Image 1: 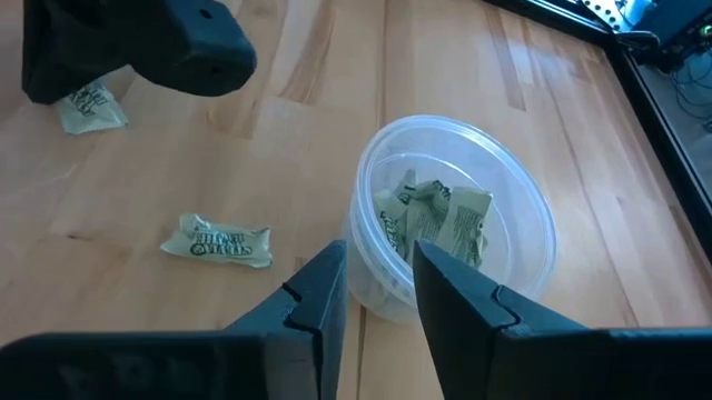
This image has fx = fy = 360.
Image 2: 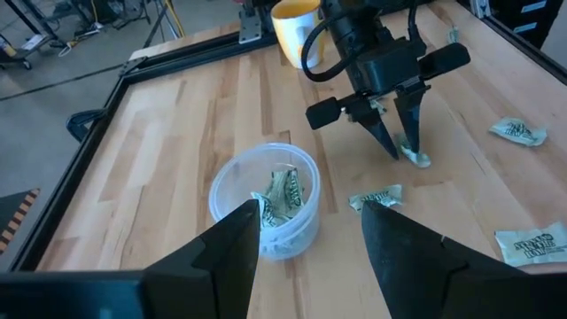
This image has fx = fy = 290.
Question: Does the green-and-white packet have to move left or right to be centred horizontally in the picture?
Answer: left

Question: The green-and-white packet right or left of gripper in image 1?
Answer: left

